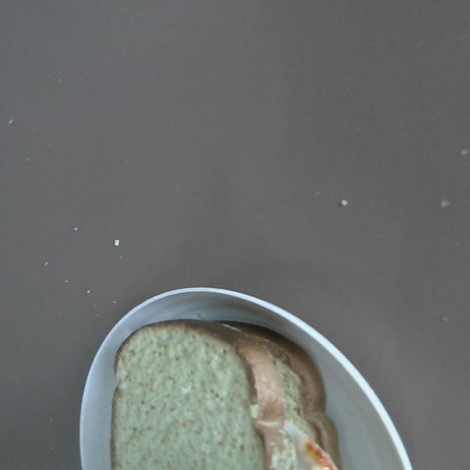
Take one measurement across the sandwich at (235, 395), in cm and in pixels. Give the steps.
Physical span: about 10.9 cm
Edges: (114, 395), (323, 395)
Apparent span = 323 - 114 = 209 px
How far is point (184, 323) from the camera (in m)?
0.217
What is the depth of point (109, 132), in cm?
29.5
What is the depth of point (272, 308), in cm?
20.6
